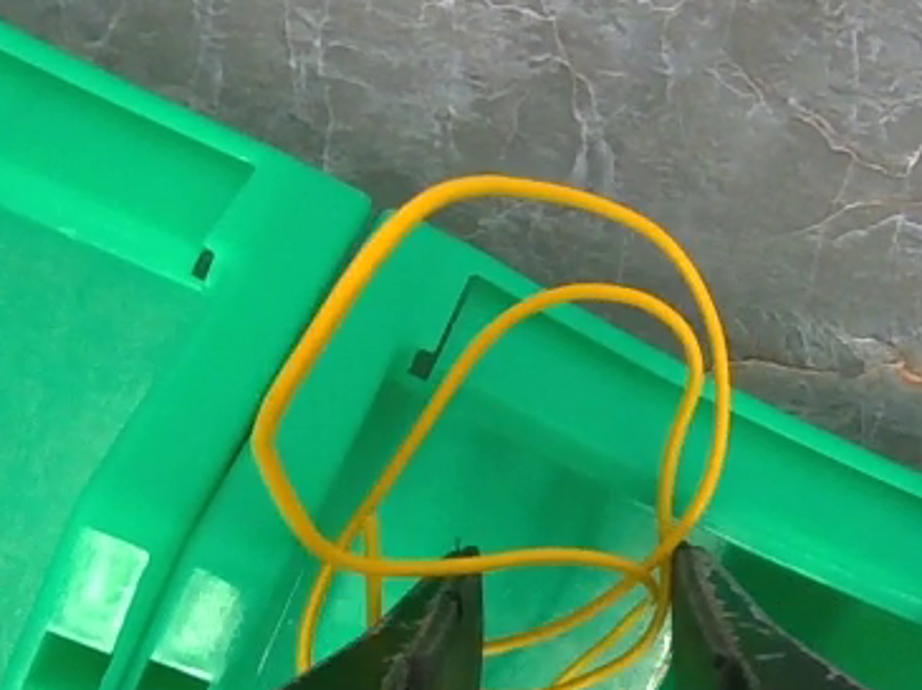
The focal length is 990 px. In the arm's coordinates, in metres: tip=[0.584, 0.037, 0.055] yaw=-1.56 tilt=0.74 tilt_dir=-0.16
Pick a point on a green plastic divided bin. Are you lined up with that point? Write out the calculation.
Green plastic divided bin: pixel (49, 281)
Where the gripper would land, going straight down: (547, 528)
Gap right in the picture: about -0.083 m
Gap up in the picture: about 0.045 m
Picture right, in the arm's axes = (cos(yaw), sin(yaw)) = (cos(-1.56), sin(-1.56)) = (0.011, -1.000)
Picture up, in the arm's axes = (-sin(yaw), cos(yaw)) = (1.000, 0.011)
Move = gap right * picture right + gap up * picture up = -0.083 * (0.011, -1.000) + 0.045 * (1.000, 0.011) = (0.044, 0.083) m
Target = tip + move = (0.584, 0.037) + (0.044, 0.083) = (0.628, 0.120) m
Length of the move = sqrt(0.044^2 + 0.083^2) = 0.094 m
Lined up (within 0.02 m)? 0.094 >= 0.02, so no
